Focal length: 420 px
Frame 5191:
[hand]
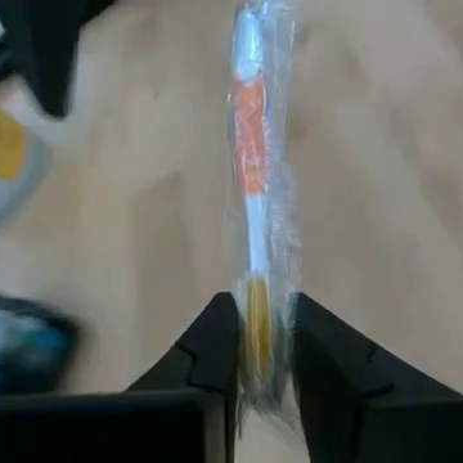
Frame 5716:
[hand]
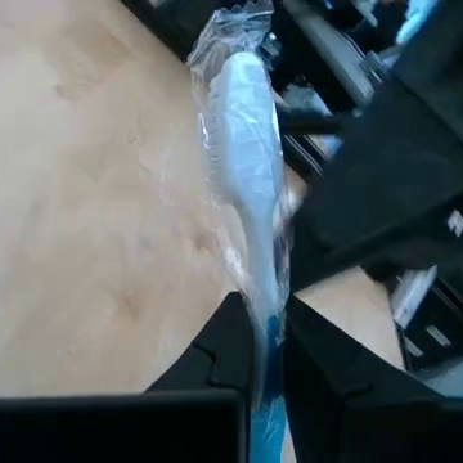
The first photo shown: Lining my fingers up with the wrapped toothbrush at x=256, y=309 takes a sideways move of 3 millimetres left.
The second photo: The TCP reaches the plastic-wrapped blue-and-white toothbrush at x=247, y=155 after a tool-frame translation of 5 millimetres left, 41 millimetres up and 4 millimetres back.
